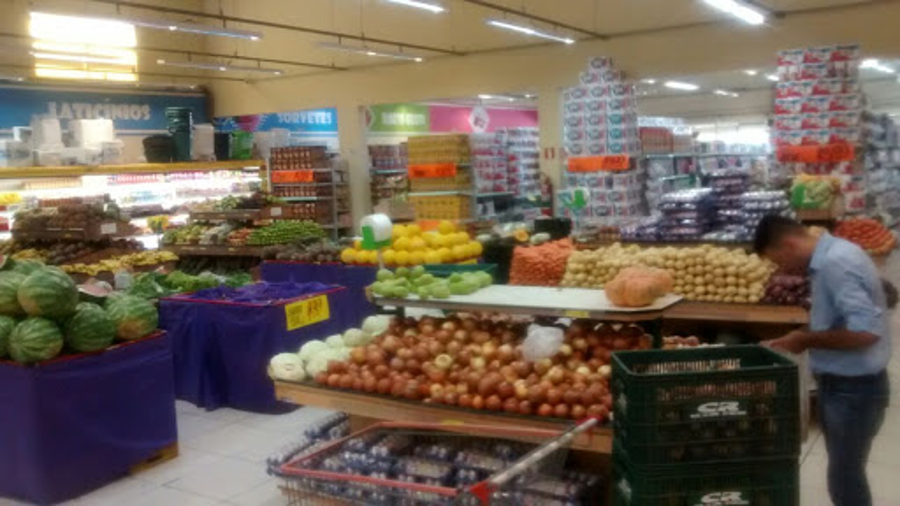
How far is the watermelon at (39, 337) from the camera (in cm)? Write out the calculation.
Edges: (8, 340), (64, 340)
True span ≈ 31.8 cm
Span in the image = 64 - 8 = 56 px
Focal length ≈ 790 px
Distance from the camera = focal length * true span / span in the image = 790 * 31.8 / 56 = 448.6 cm
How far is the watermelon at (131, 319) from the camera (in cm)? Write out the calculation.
Edges: (106, 311), (158, 311)
True span ≈ 33.0 cm
Span in the image = 158 - 106 = 52 px
Distance from the camera = focal length * true span / span in the image = 790 * 33.0 / 52 = 501.3 cm
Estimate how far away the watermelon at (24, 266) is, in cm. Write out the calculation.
Edges: (3, 264), (41, 267)
True span ≈ 25.3 cm
Span in the image = sqrt((41 - 3)^2 + (267 - 264)^2) = 38 px
Distance from the camera = focal length * true span / span in the image = 790 * 25.3 / 38 = 526.0 cm
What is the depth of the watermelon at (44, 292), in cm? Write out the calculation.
Edges: (16, 293), (78, 293)
True span ≈ 36.5 cm
Span in the image = 78 - 16 = 62 px
Distance from the camera = focal length * true span / span in the image = 790 * 36.5 / 62 = 465.1 cm
